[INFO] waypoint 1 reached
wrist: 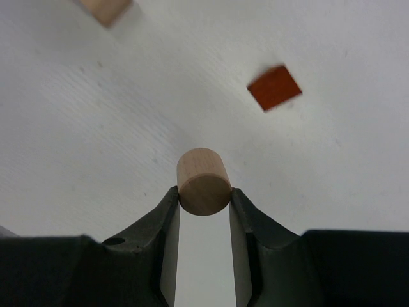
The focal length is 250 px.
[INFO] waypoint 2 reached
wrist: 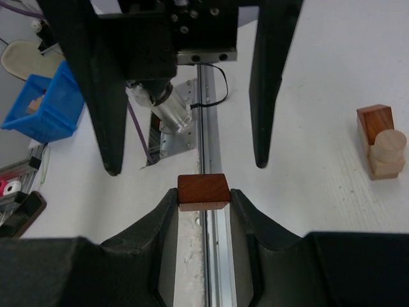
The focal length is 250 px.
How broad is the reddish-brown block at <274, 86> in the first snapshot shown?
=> Maybe 3.7 cm.
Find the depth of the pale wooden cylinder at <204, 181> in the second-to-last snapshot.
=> Its depth is about 12.9 cm.
